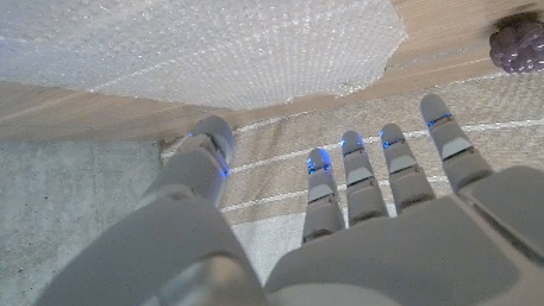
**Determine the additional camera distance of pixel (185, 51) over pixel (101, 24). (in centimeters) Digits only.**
6.5

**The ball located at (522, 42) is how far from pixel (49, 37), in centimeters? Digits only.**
46.5

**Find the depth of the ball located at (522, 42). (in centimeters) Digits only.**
29.5

